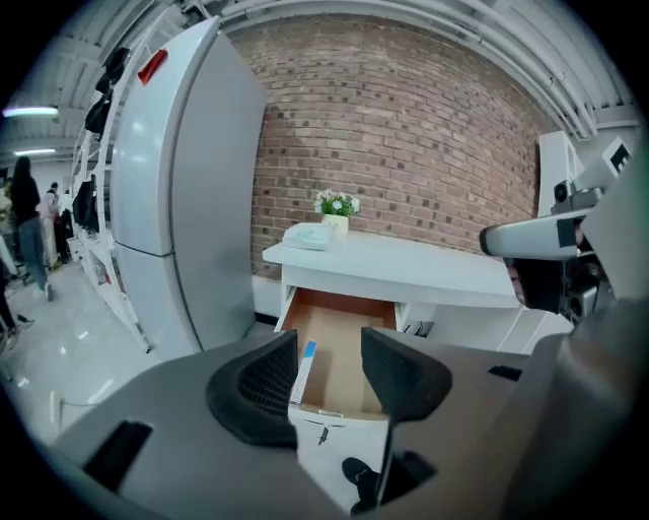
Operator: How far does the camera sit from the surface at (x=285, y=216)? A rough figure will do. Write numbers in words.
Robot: eight hundred fifty millimetres
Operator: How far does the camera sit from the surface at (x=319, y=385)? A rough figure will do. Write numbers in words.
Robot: three hundred three millimetres
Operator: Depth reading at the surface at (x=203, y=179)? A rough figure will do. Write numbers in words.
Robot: four hundred eighteen millimetres
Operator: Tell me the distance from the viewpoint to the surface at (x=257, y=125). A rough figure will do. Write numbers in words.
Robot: six hundred nine millimetres
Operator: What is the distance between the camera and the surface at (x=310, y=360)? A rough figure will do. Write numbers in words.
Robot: two hundred eighty-two millimetres
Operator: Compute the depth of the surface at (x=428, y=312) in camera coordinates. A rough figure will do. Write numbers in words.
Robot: eight hundred seven millimetres
